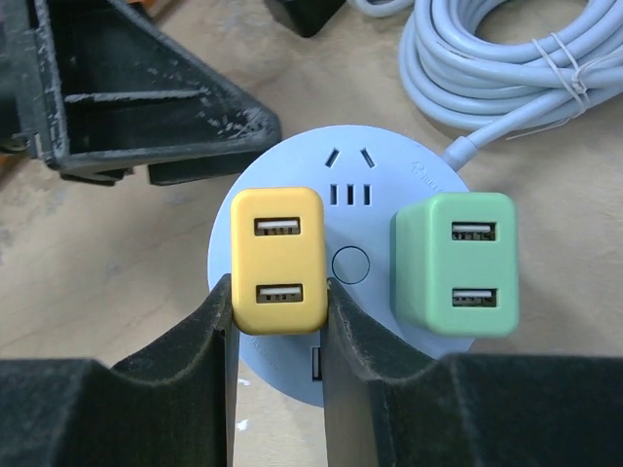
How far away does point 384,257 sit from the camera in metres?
0.151

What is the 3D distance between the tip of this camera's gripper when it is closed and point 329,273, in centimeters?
1.7

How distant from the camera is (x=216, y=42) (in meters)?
0.320

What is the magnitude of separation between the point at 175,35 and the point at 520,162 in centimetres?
28.7

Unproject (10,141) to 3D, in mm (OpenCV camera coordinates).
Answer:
(-137, -42, 184)

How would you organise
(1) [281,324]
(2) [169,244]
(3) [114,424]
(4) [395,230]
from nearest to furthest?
(3) [114,424]
(1) [281,324]
(4) [395,230]
(2) [169,244]

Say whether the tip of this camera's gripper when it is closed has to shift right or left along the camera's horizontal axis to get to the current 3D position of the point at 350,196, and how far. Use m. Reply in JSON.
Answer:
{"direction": "right", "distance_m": 0.025}

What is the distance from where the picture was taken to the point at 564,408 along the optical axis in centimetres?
3.3

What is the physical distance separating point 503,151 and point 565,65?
4.2cm

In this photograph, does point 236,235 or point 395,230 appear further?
point 395,230

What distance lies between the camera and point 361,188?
157 mm

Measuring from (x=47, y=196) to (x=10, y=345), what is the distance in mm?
130

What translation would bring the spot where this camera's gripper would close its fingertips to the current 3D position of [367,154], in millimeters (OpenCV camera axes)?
(31, -48, 12)

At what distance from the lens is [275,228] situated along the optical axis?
0.383 feet

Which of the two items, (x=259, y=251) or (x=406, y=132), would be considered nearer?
(x=259, y=251)

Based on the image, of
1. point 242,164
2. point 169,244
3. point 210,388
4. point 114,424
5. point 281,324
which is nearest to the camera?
point 114,424

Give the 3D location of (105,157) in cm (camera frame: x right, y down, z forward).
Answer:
(-7.4, -2.7, 14.7)

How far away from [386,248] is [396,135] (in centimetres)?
4.4

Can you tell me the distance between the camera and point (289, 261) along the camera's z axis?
0.377 feet

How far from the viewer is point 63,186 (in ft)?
1.159

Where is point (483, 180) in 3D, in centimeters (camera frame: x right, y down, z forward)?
(8.1, -2.5, 20.4)

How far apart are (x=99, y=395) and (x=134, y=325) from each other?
0.254m

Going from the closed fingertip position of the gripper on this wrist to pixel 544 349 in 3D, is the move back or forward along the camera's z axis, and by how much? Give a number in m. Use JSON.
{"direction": "forward", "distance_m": 0.024}

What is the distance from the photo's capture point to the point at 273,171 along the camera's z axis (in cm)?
15.6

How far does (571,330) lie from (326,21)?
8.85 inches

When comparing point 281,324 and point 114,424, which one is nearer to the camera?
point 114,424

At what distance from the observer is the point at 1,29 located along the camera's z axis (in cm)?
16.8
